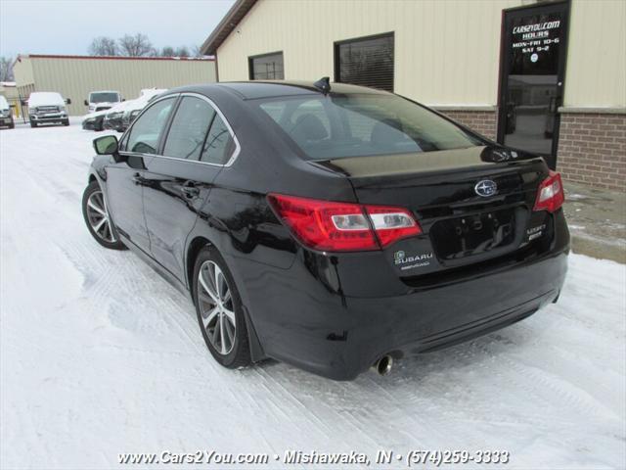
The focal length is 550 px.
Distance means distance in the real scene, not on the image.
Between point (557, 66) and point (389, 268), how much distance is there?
679 cm

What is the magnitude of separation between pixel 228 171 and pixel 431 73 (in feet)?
26.8

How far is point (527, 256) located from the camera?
2.72 metres

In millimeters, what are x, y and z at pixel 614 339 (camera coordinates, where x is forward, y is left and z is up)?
(3318, -1821, -629)

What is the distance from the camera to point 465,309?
2502mm

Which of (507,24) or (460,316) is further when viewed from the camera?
(507,24)

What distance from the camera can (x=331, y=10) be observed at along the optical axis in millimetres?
12664

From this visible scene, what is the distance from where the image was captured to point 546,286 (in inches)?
112

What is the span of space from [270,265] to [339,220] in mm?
424

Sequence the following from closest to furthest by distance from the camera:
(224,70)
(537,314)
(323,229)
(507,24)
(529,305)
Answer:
1. (323,229)
2. (529,305)
3. (537,314)
4. (507,24)
5. (224,70)

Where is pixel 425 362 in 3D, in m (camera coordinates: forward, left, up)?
(3.12, -0.64, -0.72)

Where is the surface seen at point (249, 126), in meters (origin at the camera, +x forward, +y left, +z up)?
(2.88, 0.33, 0.57)

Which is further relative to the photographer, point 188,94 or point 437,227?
point 188,94

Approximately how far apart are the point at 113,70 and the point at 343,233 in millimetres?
46544

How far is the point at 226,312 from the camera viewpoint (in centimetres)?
297

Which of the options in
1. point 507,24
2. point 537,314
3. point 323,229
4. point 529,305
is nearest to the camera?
point 323,229

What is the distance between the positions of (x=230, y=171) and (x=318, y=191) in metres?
0.70

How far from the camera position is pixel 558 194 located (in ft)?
9.72

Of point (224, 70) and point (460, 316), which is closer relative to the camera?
point (460, 316)

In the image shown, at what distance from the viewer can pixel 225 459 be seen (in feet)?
7.89

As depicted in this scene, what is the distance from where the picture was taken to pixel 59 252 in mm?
5320

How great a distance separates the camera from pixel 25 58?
144ft

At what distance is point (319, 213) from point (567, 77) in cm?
671
